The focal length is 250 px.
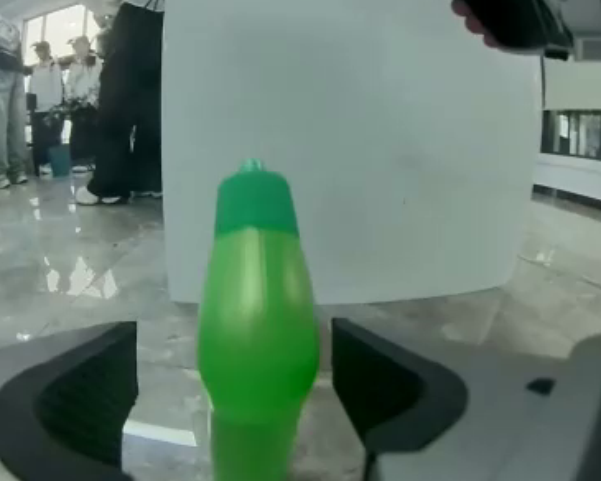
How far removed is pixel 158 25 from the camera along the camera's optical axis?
689 mm

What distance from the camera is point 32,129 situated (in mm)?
1550

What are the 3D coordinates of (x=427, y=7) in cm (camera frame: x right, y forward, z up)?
(23.3, 29.5, 35.8)

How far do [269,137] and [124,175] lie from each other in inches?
38.28

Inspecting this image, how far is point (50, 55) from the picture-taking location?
1.473 m

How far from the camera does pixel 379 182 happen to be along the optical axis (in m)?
0.382

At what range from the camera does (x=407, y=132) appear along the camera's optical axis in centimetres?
36.3

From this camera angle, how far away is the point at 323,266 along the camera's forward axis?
0.417m

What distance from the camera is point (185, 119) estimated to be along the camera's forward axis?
0.939 ft

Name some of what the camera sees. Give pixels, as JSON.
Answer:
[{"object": "bottle", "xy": [259, 336]}]

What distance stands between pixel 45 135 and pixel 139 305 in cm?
319.4

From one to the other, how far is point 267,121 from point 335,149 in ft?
0.345

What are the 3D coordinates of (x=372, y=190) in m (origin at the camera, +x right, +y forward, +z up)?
(0.113, 0.384, 0.075)

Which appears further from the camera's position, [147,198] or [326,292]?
[147,198]

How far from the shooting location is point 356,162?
36.2 cm

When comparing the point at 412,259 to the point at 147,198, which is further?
the point at 147,198

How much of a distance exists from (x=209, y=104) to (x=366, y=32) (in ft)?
0.842
